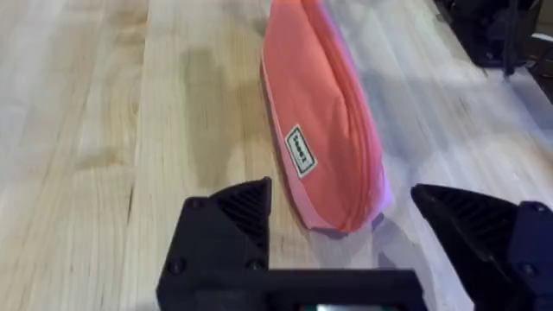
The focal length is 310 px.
what depth is the bag at pixel (323, 147) at
A: 22.0 centimeters
B: 45.9 centimeters

A

Say the depth of the spot at (73, 93).
A: 13.8 centimeters
B: 20.0 centimeters
C: 29.0 centimeters
D: 42.0 centimeters

C

Find out if the spot at (208, 143) is farther than 60 centimeters from the camera
A: No
B: Yes

A

